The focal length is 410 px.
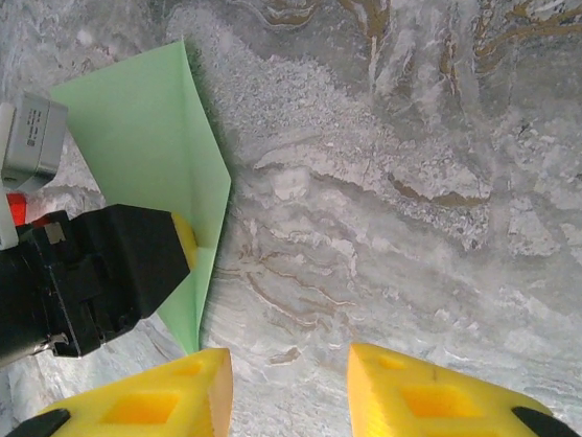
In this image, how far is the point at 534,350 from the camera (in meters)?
0.138

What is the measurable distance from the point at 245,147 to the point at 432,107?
0.351 ft

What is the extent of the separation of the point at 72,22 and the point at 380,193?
0.353 m

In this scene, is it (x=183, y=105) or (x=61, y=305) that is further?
(x=183, y=105)

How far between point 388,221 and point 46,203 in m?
0.432

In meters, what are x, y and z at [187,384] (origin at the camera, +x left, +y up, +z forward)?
(0.018, -0.030, 0.073)

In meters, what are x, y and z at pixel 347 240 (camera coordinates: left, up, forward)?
(-0.025, -0.010, 0.186)

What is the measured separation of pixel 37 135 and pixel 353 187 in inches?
6.40

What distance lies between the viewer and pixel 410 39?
0.513 feet

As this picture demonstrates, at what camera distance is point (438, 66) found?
5.92 inches

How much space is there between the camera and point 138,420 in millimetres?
73

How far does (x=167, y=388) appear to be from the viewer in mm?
72

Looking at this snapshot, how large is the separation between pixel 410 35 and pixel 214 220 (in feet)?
0.490

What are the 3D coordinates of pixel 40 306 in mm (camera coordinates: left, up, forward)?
(116, -41, 186)

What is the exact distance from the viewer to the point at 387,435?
0.062m

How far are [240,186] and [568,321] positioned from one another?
162 millimetres

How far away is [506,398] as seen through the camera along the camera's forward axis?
2.61 inches

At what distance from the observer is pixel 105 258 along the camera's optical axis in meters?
0.201

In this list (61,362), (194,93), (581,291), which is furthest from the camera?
(61,362)

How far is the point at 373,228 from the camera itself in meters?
0.176

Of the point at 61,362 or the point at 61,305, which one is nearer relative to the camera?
the point at 61,305

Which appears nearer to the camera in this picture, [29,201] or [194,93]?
[194,93]

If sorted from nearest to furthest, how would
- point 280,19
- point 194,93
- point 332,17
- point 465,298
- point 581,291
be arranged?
point 581,291
point 465,298
point 332,17
point 280,19
point 194,93
